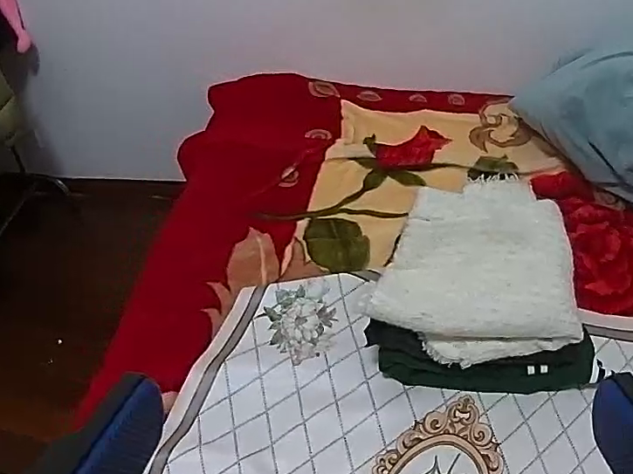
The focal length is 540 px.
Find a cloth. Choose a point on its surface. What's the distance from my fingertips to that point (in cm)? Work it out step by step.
Where the fingertips would meet: at (372, 354), depth ≈ 13.1 cm
Cloth: at (484, 264), depth ≈ 77.6 cm
Ahead = object depth - fingertip depth = 77.6 - 13.1 = 64.5 cm
Right of the fingertips ≈ 16.4 cm
Down from the fingertips ≈ 3.7 cm
Distance = √(ahead² + right² + down²) = √(64.5² + 16.4² + 3.7²) = 66.7 cm
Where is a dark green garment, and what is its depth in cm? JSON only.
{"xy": [552, 370], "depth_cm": 79.0}
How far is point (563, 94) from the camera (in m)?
1.105
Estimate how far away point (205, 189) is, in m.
1.168
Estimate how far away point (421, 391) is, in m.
0.818
